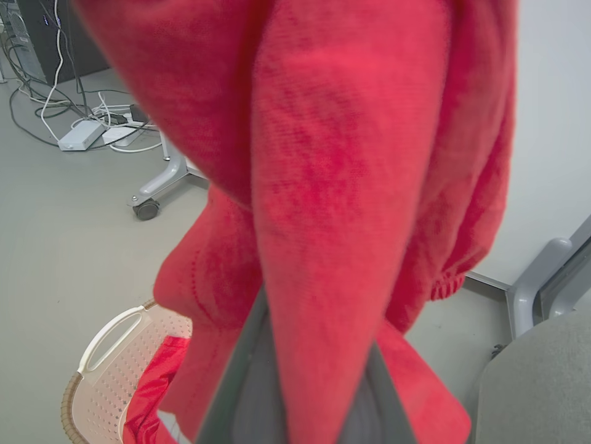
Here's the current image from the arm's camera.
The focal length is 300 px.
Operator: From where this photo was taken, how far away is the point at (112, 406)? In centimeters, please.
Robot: 45.0 centimeters
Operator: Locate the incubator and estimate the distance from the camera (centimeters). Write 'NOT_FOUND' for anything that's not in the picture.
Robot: NOT_FOUND
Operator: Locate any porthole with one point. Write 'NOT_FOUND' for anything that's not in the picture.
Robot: NOT_FOUND
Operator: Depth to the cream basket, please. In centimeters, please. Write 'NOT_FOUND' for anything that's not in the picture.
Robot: 43.4 centimeters
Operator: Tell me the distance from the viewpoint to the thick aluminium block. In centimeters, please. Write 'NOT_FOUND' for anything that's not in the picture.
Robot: NOT_FOUND
